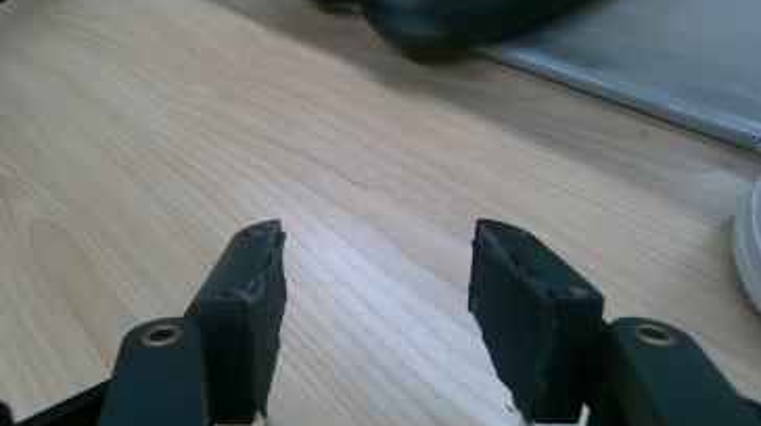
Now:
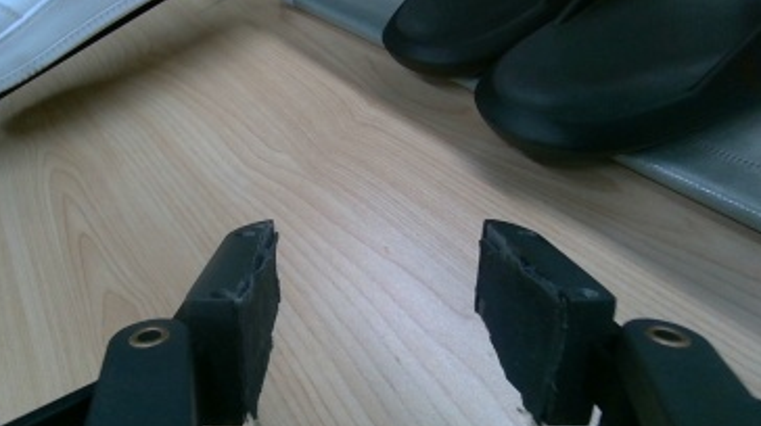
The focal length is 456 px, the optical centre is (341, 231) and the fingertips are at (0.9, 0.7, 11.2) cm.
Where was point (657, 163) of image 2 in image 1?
[514, 51]
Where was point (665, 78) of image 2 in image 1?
out of view
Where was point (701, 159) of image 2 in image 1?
[546, 45]
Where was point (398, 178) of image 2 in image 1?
[303, 90]
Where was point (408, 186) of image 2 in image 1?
[312, 96]
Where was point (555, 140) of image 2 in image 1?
[432, 33]
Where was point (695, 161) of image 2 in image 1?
[541, 47]
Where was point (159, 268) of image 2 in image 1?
[85, 193]
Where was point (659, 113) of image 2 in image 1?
[506, 2]
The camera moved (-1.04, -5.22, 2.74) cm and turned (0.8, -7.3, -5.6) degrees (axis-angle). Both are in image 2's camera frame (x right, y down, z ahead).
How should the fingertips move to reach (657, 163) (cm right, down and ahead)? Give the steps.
Same point in image 1: (514, 51)
Lens distortion: small
Corrected for the turn = (514, 51) rotated by (-0.8, 7.3, 5.6) degrees = (601, 69)
Parallax in y = 69 − 163 = -94 px
Pixels from centre = 69 − 231 = -162 px
Depth = (focal length × move down − pixels from centre × move ahead) ÷ parallax = (456 × (-5.22) − (-162) × 2.74) ÷ (-94) = (-2380.32 − (-443.88)) ÷ (-94) = -1936.44 ÷ (-94) = 20.6 cm
Right of the camera = (x − centre x) × depth ÷ focal length = (657 − 341) × 20.6 ÷ 456 = 14.3 cm
Down from the camera = (y − centre y) × depth ÷ focal length = (163 − 231) × 20.6 ÷ 456 = -3.1 cm
From the fingertips = (right, down, depth) − fingertips = (14.3, -3.1, 20.6) − (0.9, 0.7, 11.2) = (13.4, -3.8, 9.4) cm
Is that point where the fingertips would close? no
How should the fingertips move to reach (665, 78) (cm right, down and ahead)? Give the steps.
Same point in image 1: out of view, so can't triangulate
Estimated depth ≈ 19.2 cm
Right of the camera ≈ 13.8 cm
Down from the camera ≈ -6.5 cm
From the fingertips = (right, down, depth) − fingertips = (13.8, -6.5, 19.2) − (0.9, 0.7, 11.2) = (12.9, -7.2, 8.0) cm
Is that point where the fingertips would close? no
